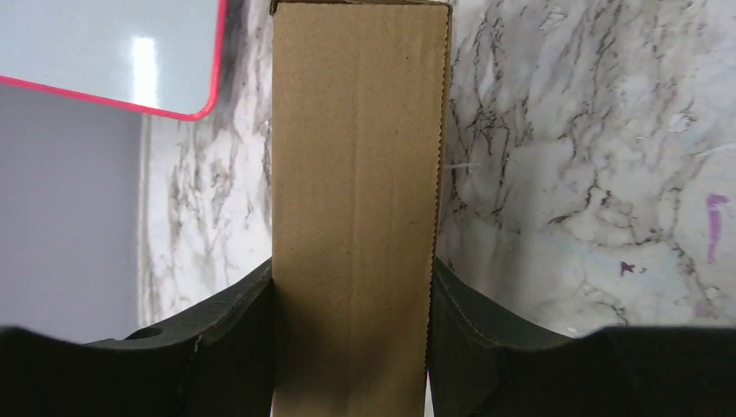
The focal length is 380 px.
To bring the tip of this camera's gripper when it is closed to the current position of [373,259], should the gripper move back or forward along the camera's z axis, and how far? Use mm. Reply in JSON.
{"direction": "back", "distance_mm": 38}

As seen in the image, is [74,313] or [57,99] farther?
[74,313]

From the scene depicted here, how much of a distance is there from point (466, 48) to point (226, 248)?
0.28 meters

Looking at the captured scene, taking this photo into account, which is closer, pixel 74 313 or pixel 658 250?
pixel 658 250

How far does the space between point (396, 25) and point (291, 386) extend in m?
0.11

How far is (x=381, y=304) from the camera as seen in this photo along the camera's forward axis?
0.11m

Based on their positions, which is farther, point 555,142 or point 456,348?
point 555,142

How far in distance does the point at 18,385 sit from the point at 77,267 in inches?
22.01

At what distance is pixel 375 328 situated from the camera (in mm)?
114

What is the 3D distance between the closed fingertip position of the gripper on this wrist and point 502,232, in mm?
87

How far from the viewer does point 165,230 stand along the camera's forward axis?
17.92 inches

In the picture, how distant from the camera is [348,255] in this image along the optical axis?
0.11 meters

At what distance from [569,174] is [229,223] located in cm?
29.5

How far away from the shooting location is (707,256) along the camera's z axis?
14.4cm

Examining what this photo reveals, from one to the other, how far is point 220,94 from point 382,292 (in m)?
0.31

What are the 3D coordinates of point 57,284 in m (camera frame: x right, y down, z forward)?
(-0.394, 0.090, 0.466)

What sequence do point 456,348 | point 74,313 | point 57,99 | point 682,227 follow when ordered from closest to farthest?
point 456,348, point 682,227, point 57,99, point 74,313

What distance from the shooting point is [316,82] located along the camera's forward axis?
0.10 m

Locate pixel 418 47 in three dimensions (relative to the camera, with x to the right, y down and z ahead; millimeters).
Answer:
(13, -45, 103)

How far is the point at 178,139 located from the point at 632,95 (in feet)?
1.35

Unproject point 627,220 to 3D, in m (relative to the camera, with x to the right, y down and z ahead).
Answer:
(0.109, 0.003, 0.159)

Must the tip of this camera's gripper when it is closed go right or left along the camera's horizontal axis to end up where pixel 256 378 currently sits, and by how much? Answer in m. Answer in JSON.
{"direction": "left", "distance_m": 0.024}

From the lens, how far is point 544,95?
0.17m

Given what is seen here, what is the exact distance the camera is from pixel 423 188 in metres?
0.11

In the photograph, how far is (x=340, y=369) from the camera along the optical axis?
117 millimetres

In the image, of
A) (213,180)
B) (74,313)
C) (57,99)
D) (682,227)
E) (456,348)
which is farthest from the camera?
(74,313)

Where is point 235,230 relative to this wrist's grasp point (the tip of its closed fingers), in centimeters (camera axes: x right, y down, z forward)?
(-12.1, -0.2, 20.5)
